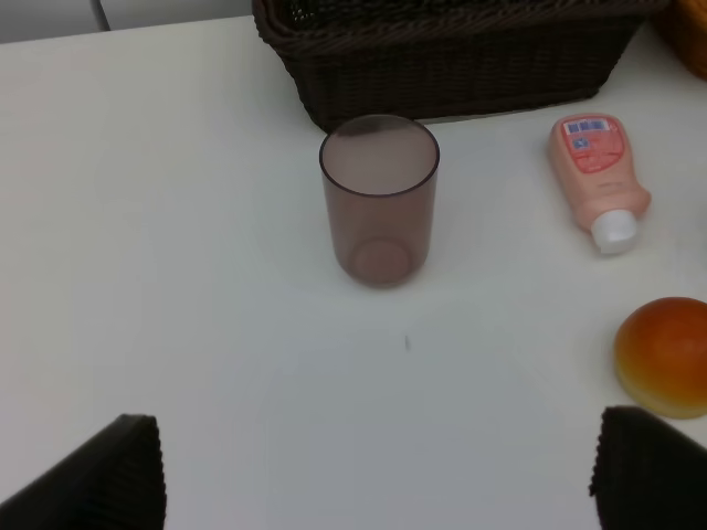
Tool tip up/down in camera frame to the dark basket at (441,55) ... up
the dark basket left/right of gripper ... right
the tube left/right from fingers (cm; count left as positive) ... -15.6
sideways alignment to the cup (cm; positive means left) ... -0.9
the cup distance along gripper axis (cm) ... 24.1
